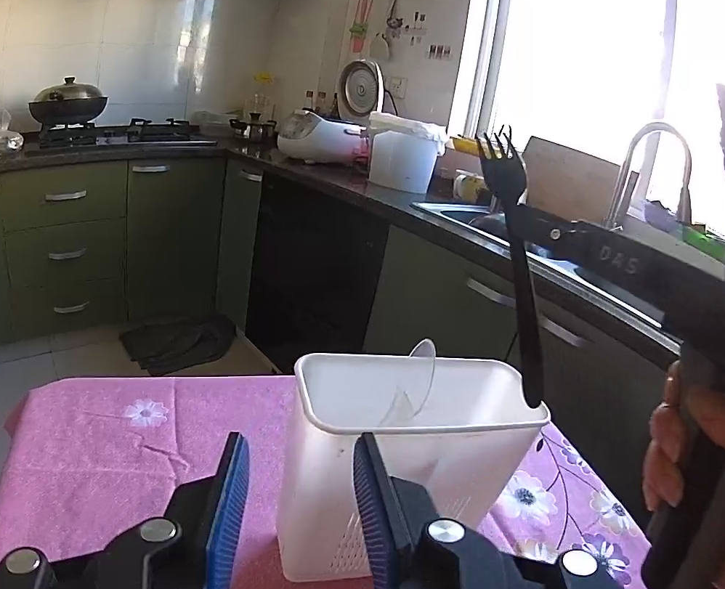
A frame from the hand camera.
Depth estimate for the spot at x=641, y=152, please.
115.3 centimetres
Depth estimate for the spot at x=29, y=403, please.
34.0 centimetres
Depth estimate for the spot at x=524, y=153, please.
136.0 centimetres
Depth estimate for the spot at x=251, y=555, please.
27.3 centimetres
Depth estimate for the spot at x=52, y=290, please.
136.7 centimetres
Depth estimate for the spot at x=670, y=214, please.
103.1 centimetres
